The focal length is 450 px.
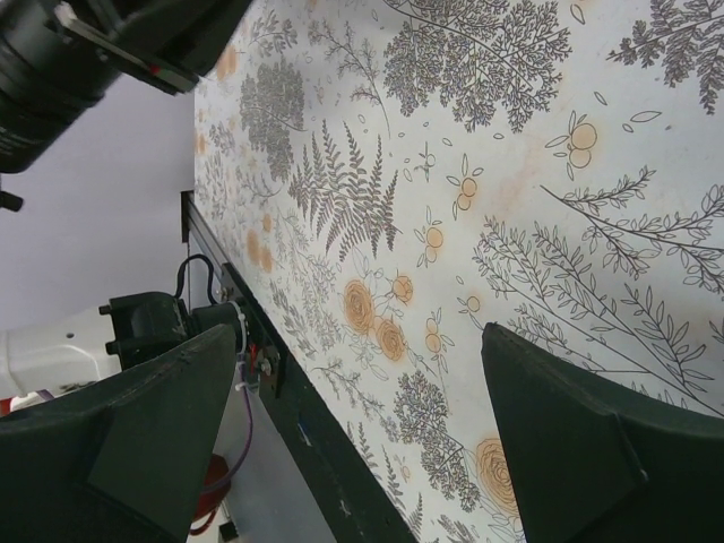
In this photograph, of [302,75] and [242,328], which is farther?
[242,328]

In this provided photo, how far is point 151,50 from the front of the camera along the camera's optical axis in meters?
0.210

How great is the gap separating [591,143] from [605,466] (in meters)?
0.132

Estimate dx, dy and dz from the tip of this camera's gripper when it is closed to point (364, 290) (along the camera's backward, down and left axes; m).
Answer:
(-0.163, -0.010, -0.003)

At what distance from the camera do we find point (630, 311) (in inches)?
6.37

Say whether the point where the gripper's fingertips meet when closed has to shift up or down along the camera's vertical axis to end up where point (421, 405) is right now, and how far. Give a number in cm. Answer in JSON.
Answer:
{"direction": "down", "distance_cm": 6.0}

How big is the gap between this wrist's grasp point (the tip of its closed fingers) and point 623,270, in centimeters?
10.0

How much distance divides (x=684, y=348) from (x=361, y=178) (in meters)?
0.205

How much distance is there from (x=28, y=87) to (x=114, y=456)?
233 mm

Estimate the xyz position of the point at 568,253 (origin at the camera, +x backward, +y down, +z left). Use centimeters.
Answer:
(-17.9, -0.9, -8.3)

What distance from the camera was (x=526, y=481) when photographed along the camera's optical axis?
0.108 m

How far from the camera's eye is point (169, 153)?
0.680m

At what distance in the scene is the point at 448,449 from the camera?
25.8 cm

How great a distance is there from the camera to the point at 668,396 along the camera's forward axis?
0.155 m

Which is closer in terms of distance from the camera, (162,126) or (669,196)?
(669,196)

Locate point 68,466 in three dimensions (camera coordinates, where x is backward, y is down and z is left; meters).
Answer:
(-0.064, 0.028, 0.043)

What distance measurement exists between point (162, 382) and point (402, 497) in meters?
0.259

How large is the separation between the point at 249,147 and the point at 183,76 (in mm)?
231

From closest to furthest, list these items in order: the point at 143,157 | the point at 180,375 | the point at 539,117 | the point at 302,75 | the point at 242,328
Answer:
the point at 180,375
the point at 539,117
the point at 302,75
the point at 242,328
the point at 143,157

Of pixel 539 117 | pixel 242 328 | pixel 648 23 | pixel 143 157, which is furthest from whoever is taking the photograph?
pixel 143 157

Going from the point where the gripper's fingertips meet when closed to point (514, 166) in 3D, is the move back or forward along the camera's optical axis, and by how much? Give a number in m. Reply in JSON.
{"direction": "forward", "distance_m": 0.046}

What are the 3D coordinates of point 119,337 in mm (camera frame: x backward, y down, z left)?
(-433, 60, 239)

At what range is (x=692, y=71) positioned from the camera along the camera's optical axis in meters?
0.136

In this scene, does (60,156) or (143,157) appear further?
(143,157)

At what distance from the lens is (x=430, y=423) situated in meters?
0.269

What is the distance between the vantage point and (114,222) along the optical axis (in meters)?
0.698

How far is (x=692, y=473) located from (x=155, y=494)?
0.308 ft
